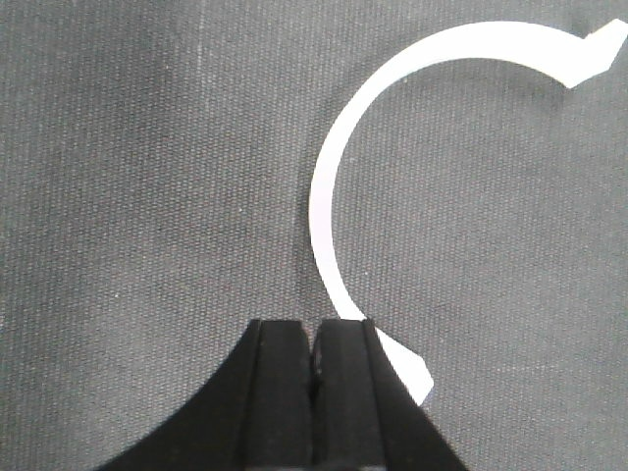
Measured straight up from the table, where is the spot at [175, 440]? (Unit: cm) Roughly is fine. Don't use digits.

fourteen centimetres

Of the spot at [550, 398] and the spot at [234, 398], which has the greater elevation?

the spot at [234, 398]

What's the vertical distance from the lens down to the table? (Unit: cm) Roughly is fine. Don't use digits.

twenty-one centimetres

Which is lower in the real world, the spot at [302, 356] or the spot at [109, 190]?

the spot at [109, 190]

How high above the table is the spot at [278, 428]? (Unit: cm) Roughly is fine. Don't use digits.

fourteen centimetres

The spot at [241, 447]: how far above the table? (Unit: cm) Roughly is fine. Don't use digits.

fifteen centimetres

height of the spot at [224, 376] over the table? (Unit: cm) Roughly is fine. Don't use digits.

thirteen centimetres

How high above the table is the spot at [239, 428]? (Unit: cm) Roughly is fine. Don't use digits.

fourteen centimetres

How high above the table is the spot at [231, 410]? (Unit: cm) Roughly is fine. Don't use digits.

fourteen centimetres

